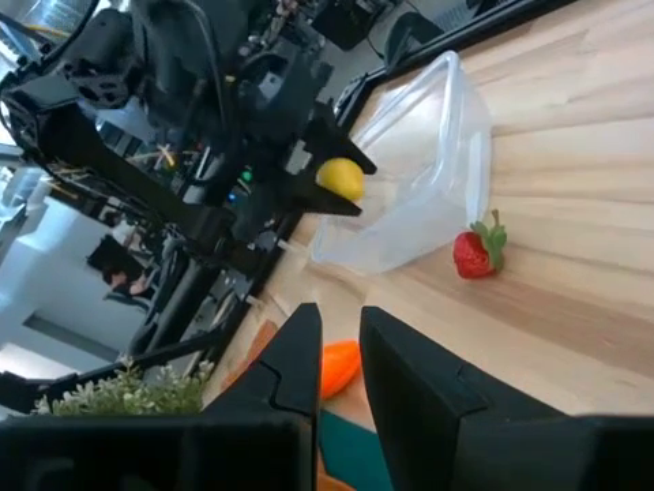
[request] Hey, how wide's the lemon (cm)? A rough figure will do.
[reply] 4
[request] Depth-wise, the teal cloth or the red strawberry: which comes first?
[reply] red strawberry
